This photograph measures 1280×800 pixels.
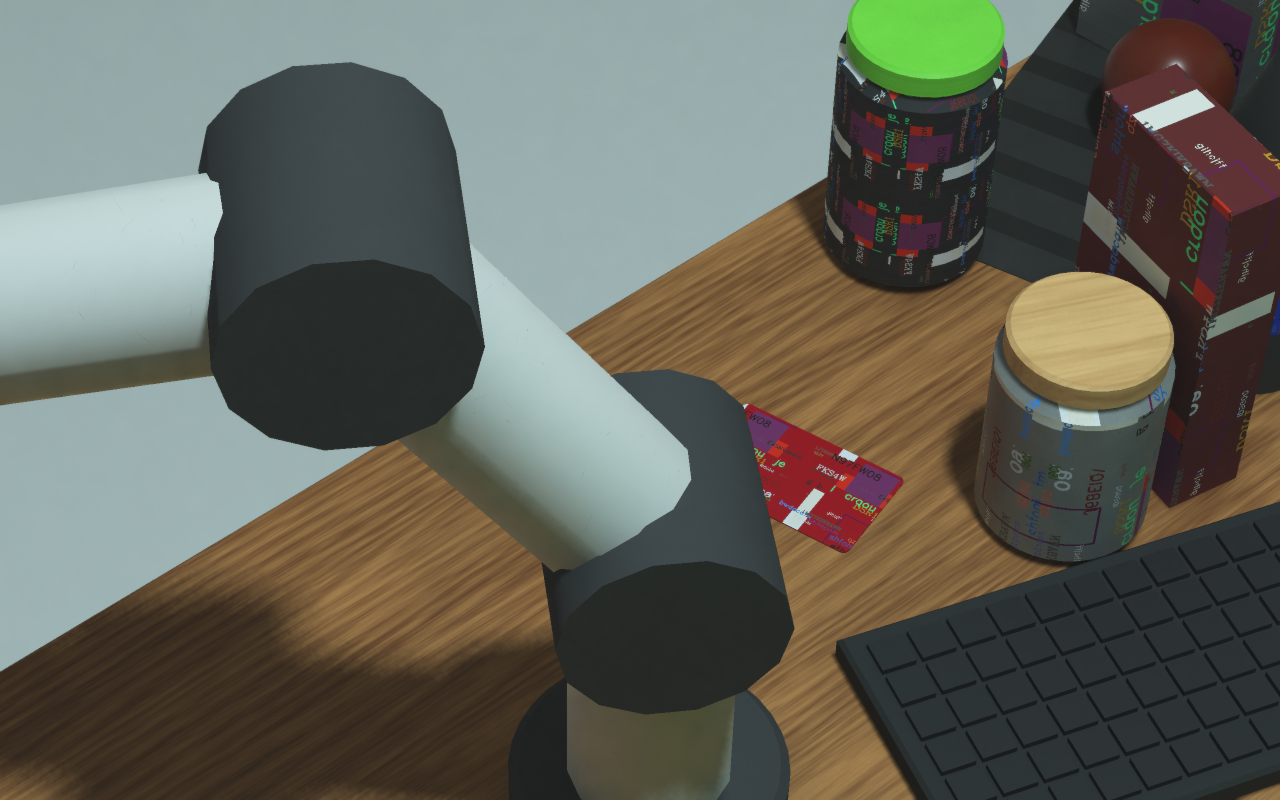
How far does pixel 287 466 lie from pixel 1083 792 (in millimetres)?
1304

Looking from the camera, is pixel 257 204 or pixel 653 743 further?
pixel 653 743

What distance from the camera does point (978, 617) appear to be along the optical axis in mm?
1324

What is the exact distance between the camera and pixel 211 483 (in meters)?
2.46

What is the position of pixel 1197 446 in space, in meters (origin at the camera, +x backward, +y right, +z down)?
(-1.367, 0.248, 0.021)

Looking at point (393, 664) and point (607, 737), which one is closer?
point (607, 737)

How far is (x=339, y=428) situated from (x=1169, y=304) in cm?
45.9

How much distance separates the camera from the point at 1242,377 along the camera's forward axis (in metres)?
1.35

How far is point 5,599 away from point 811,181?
2.649 ft

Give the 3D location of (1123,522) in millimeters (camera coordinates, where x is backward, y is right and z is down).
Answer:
(-1352, 213, 54)

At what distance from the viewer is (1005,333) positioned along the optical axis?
131.1 cm

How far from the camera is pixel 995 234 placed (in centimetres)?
151.2

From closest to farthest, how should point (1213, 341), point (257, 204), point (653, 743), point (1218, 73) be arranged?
1. point (257, 204)
2. point (653, 743)
3. point (1213, 341)
4. point (1218, 73)

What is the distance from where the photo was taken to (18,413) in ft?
8.23

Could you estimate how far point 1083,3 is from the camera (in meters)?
1.60

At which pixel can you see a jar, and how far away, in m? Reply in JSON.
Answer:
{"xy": [1074, 416], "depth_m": 1.297}

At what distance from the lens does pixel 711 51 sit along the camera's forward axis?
2.84 metres

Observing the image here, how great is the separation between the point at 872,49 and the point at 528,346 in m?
0.41
